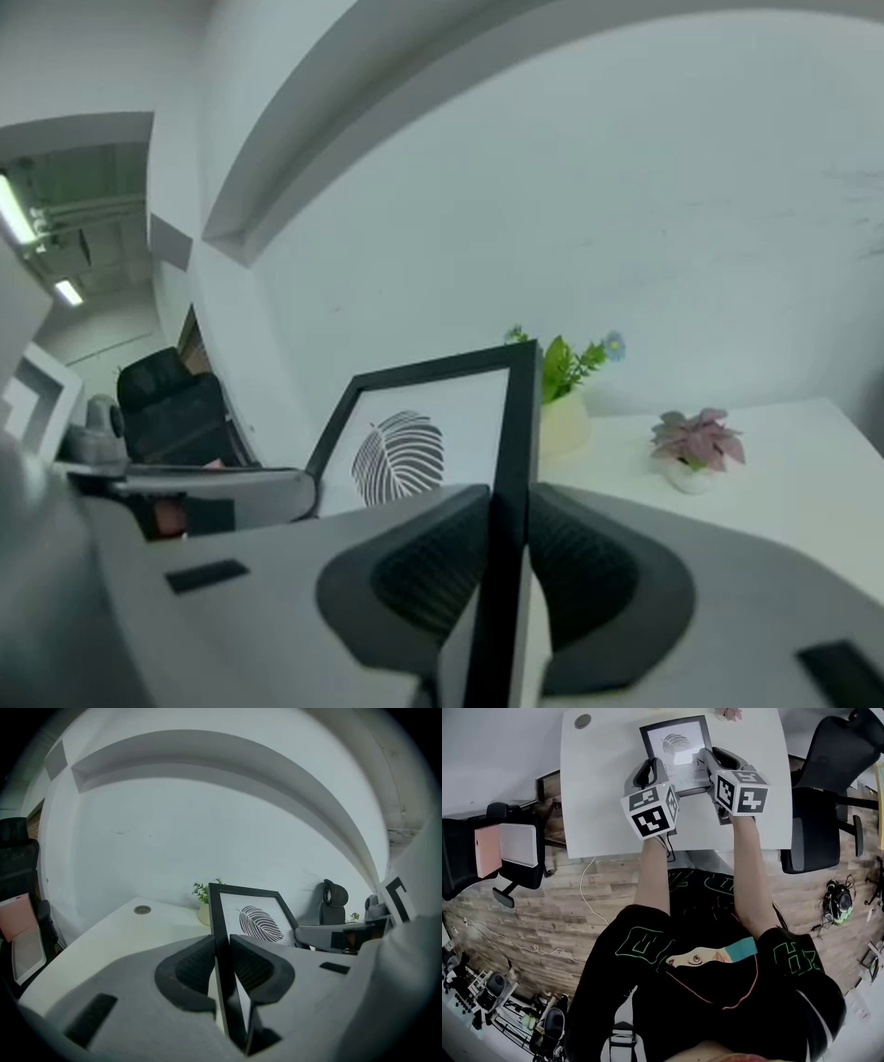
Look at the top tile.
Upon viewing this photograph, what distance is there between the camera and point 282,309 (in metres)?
0.928

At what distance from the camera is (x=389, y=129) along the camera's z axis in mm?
467

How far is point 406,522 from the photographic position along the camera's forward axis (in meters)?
0.076

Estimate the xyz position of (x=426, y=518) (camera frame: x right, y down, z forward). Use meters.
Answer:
(-0.006, 0.049, 0.078)

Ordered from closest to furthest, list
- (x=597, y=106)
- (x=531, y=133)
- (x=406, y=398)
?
(x=406, y=398), (x=597, y=106), (x=531, y=133)

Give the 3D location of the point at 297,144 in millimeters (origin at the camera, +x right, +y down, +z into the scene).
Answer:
(-394, -518, 601)

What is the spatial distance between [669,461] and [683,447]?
1.18 inches

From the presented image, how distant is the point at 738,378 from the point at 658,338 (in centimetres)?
14.0

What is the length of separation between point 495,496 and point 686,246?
382 millimetres

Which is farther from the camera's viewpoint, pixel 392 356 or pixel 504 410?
pixel 392 356

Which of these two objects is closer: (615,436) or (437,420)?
(437,420)

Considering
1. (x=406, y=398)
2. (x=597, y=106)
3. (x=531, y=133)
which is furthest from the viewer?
(x=531, y=133)

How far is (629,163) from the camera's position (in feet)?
0.881

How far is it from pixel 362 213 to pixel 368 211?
0.025m

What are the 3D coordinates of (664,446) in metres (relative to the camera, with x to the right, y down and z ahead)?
(0.205, 0.092, 0.207)

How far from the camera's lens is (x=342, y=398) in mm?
203

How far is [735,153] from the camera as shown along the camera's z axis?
0.586ft

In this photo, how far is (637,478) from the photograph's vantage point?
250mm

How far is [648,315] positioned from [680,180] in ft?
0.630

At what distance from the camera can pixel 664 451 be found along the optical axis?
20.3 cm

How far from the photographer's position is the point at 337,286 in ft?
2.276

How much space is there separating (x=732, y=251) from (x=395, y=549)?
446mm

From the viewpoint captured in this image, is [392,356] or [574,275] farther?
[392,356]
